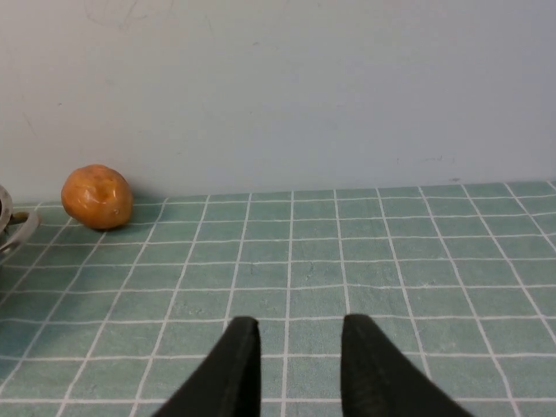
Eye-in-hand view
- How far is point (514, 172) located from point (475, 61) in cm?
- 13.9 cm
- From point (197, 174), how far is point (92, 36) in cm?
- Looks like 17.5 cm.
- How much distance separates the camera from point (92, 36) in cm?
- It's roughly 52.5 cm from the lens.
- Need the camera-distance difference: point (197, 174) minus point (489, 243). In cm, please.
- 11.3 cm more distance.
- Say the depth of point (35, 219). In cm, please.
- Close to 40.5 cm.
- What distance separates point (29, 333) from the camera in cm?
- About 40.8 cm.
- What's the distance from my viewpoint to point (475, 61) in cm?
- Maybe 52.6 cm.
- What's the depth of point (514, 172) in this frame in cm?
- About 58.6 cm.
